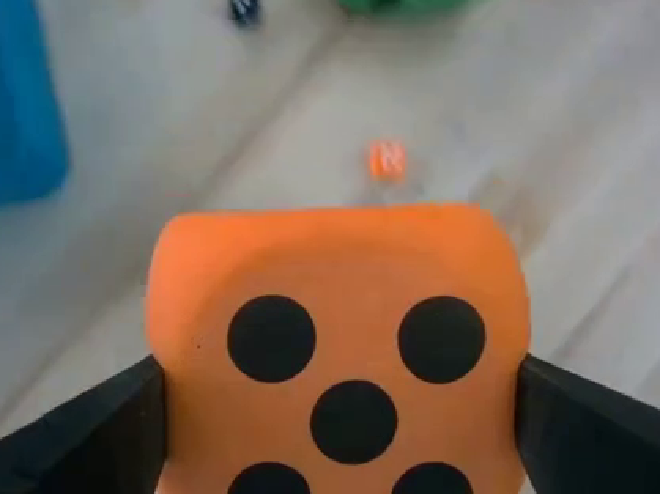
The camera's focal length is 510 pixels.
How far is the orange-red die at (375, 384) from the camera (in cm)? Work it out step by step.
Real size ~ 6.8 cm
Opposite edges: (166, 392), (516, 380)
Size in pixels = sqrt((516 - 166)**2 + (392 - 380)**2) = 350 px
Depth = focal length * real size / size in pixels = 510 * 6.8 / 350 = 9.9 cm
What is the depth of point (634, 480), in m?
0.070
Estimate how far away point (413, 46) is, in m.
0.251
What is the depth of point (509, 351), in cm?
9.6
